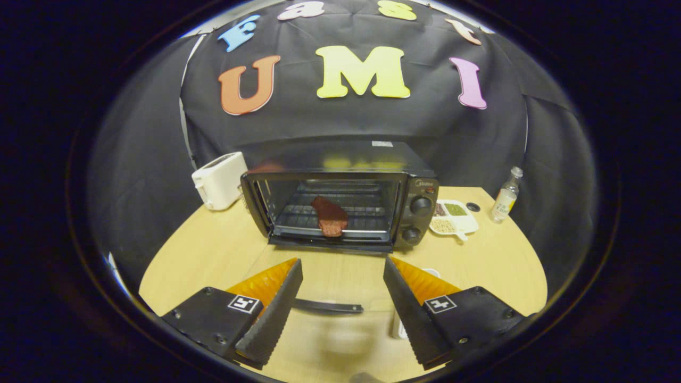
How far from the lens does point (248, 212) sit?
46.5 centimetres

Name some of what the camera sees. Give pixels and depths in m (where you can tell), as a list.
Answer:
- dark door handle (327, 307): 0.204 m
- clear glass bottle (506, 195)
- black toaster oven (340, 194): 0.486 m
- white pop-up toaster (219, 180): 0.432 m
- light wooden table (223, 255): 0.312 m
- small dark round cap (473, 206): 0.443 m

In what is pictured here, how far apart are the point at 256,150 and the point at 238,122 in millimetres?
181

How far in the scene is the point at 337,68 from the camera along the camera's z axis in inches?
18.53

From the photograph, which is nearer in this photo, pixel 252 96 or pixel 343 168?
pixel 343 168

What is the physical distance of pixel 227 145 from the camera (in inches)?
23.74

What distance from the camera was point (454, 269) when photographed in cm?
26.7

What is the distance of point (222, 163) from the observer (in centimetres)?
44.1

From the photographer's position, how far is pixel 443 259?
30.2 cm

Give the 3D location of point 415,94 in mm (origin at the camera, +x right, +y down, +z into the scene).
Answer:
(265, -429, 495)

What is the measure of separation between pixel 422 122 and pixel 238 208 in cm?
74.1

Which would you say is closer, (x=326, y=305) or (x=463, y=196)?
(x=326, y=305)

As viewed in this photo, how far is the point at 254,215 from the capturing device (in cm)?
31.1

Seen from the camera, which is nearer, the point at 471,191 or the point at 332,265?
the point at 332,265

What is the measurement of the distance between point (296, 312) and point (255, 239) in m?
0.239

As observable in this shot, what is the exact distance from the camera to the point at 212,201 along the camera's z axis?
1.441ft

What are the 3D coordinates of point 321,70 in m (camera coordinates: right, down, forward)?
(-0.092, -0.540, 0.474)

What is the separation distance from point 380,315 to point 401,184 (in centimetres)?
24.7
